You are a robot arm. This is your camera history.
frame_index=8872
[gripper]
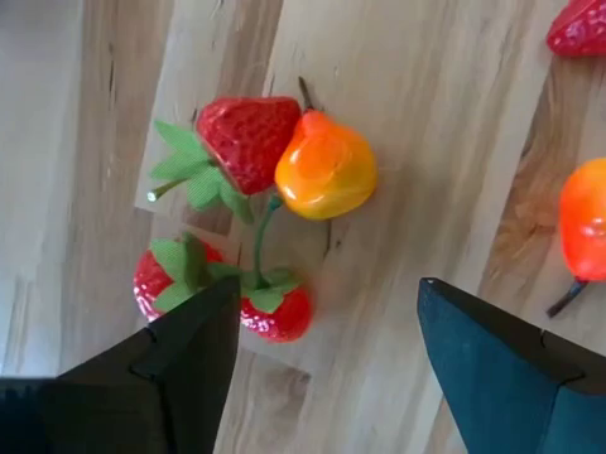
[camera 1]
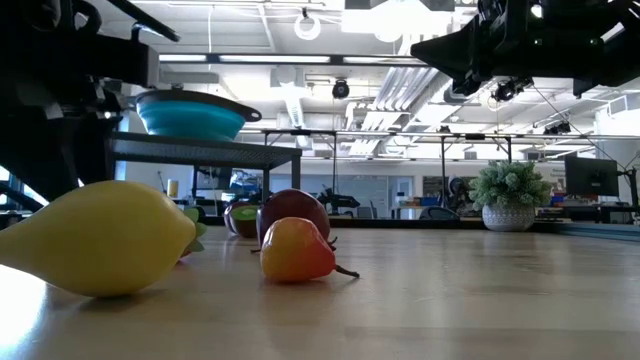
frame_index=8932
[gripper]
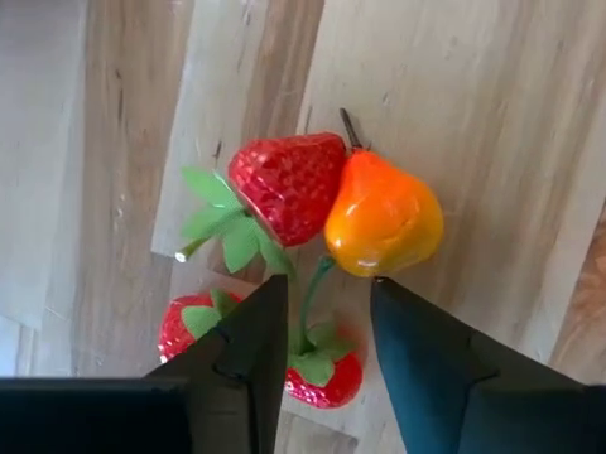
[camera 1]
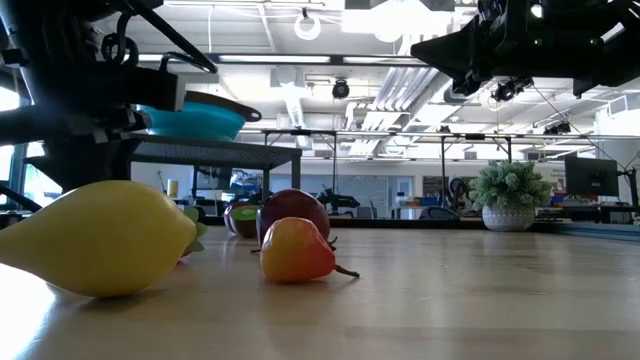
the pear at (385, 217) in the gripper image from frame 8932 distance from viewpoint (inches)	3.8
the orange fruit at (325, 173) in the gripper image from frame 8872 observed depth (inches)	4.5
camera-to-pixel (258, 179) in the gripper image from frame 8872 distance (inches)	5.0
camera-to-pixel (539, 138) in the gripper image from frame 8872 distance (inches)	4.9
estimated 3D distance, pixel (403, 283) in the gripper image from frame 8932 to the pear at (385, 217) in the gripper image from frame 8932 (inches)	1.4
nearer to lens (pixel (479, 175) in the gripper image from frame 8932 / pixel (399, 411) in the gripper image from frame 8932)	pixel (399, 411) in the gripper image from frame 8932
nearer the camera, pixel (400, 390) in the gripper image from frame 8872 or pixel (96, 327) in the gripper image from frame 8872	pixel (400, 390) in the gripper image from frame 8872
